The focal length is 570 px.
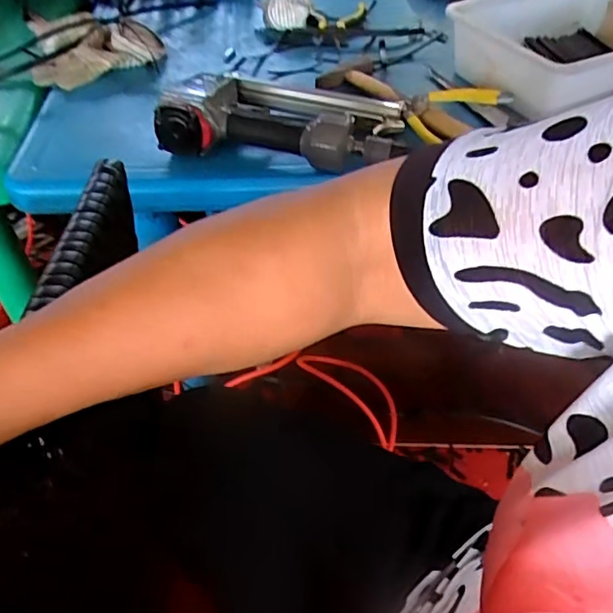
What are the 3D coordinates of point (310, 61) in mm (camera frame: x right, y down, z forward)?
(6, -326, 757)

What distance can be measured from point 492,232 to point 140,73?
2.132ft

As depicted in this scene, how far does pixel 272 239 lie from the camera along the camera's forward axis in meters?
0.237

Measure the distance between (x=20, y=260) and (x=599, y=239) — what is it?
0.758 m

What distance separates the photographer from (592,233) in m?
0.188

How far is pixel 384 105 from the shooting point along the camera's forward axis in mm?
641

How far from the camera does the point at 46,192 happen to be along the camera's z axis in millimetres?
573

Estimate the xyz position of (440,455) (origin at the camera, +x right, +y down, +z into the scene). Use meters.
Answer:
(0.214, 0.238, 0.906)

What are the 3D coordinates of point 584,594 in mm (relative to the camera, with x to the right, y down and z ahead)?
(89, 92, 182)

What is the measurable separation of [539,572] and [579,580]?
0.016 m

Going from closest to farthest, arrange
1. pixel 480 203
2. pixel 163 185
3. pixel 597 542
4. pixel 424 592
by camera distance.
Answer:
pixel 597 542 → pixel 480 203 → pixel 424 592 → pixel 163 185

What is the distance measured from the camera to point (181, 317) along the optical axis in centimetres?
23.0

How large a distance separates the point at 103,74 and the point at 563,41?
2.051 ft

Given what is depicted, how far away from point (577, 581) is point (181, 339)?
0.165 meters

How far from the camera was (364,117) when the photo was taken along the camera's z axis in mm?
622

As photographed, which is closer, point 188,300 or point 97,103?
point 188,300

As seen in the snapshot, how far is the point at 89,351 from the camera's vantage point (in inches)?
8.64

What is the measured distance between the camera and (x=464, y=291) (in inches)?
8.86

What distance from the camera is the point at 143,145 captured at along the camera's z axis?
603mm

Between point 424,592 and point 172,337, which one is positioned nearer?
point 172,337

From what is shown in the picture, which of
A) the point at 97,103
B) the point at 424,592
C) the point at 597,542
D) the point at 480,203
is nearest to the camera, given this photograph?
the point at 597,542

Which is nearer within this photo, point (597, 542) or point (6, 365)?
point (597, 542)

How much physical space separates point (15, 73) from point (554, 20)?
729 mm
